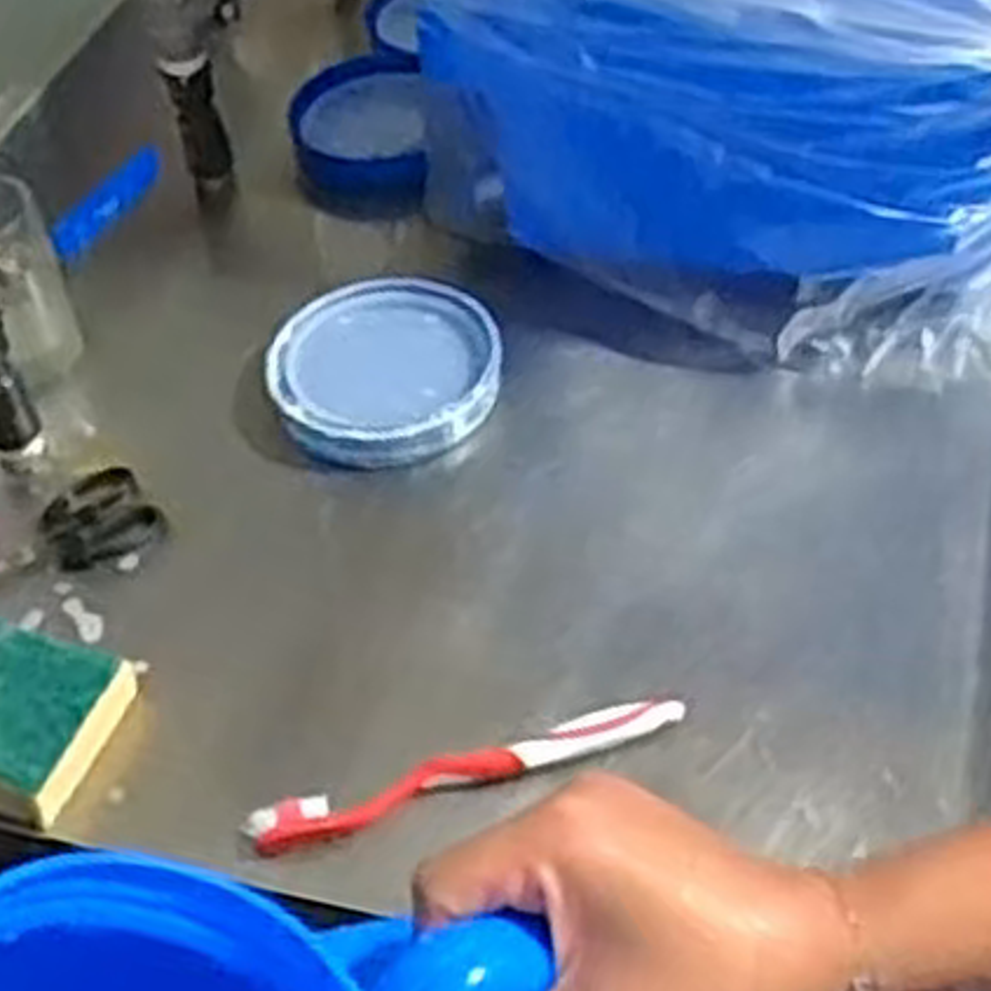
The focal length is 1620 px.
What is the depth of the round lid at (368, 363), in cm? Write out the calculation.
Edges: (262, 373), (502, 373)
Physical span across the view ≈ 12.9 cm
Span in pixels = 502 - 262 = 240 px
Distance from the camera = focal length · physical span / span in pixels = 1620 · 12.9 / 240 = 87.1 cm
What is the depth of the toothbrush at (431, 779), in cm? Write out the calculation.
Edges: (246, 836), (687, 711)
Physical span across the view ≈ 19.3 cm
Span in pixels = √((687 - 246)² + (836 - 711)²) = 458 px
Distance from the camera = focal length · physical span / span in pixels = 1620 · 19.3 / 458 = 68.3 cm
